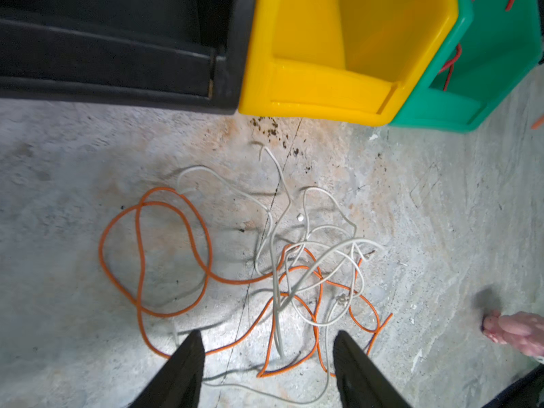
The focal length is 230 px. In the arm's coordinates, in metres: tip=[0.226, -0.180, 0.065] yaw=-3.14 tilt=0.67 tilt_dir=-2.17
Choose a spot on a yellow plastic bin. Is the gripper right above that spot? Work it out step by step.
Yellow plastic bin: at (339, 57)
Where the gripper would land: (228, 300)
Gap right in the image ≈ 0.091 m
Gap up in the image ≈ 0.176 m
Image right, in the arm's axes = (cos(yaw), sin(yaw)) = (cos(-3.14), sin(-3.14)) = (-1.000, -0.002)
Image up, in the arm's axes = (-sin(yaw), cos(yaw)) = (0.002, -1.000)
Move = gap right * image right + gap up * image up = 0.091 * (-1.000, -0.002) + 0.176 * (0.002, -1.000) = (-0.091, -0.176) m
New position = tip + move = (0.226, -0.180) + (-0.091, -0.176) = (0.135, -0.356) m
Length of the move = sqrt((-0.091)^2 + (-0.176)^2) = 0.198 m
Lined up (within 0.02 m)? 0.198 >= 0.02, so no
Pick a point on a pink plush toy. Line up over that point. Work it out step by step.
Pink plush toy: at (524, 330)
Where the gripper would land: (228, 300)
Gap right in the image ≈ 0.293 m
Gap up in the image ≈ -0.053 m
Image right, in the arm's axes = (cos(yaw), sin(yaw)) = (cos(-3.14), sin(-3.14)) = (-1.000, -0.002)
Image up, in the arm's axes = (-sin(yaw), cos(yaw)) = (0.002, -1.000)
Move = gap right * image right + gap up * image up = 0.293 * (-1.000, -0.002) + (-0.053) * (0.002, -1.000) = (-0.293, 0.052) m
New position = tip + move = (0.226, -0.180) + (-0.293, 0.052) = (-0.067, -0.128) m
Length of the move = sqrt((-0.293)^2 + 0.052^2) = 0.298 m
Lined up before moving (within 0.02 m)? 0.298 >= 0.02, so no
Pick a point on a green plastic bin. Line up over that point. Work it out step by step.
Green plastic bin: at (501, 39)
Where the gripper would land: (228, 300)
Gap right in the image ≈ 0.218 m
Gap up in the image ≈ 0.193 m
Image right, in the arm's axes = (cos(yaw), sin(yaw)) = (cos(-3.14), sin(-3.14)) = (-1.000, -0.002)
Image up, in the arm's axes = (-sin(yaw), cos(yaw)) = (0.002, -1.000)
Move = gap right * image right + gap up * image up = 0.218 * (-1.000, -0.002) + 0.193 * (0.002, -1.000) = (-0.218, -0.193) m
New position = tip + move = (0.226, -0.180) + (-0.218, -0.193) = (0.008, -0.373) m
Length of the move = sqrt((-0.218)^2 + (-0.193)^2) = 0.291 m
Lined up before moving (within 0.02 m)? 0.291 >= 0.02, so no
